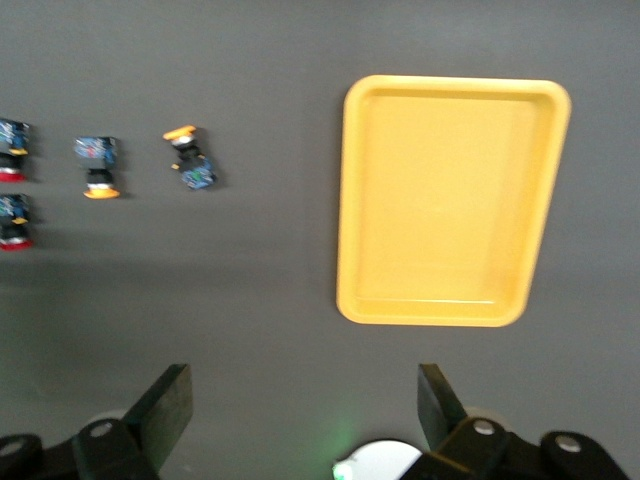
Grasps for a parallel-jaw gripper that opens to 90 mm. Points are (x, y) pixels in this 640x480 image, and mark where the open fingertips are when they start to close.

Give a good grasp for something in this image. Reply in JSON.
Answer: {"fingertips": [[74, 164], [131, 168]]}

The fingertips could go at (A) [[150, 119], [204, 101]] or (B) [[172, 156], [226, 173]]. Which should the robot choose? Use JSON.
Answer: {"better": "B", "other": "misses"}

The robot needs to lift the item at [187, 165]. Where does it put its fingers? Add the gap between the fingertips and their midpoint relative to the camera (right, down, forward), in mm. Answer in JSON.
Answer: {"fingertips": [[172, 165], [213, 150]], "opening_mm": 60, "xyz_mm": [-171, -109, 506]}

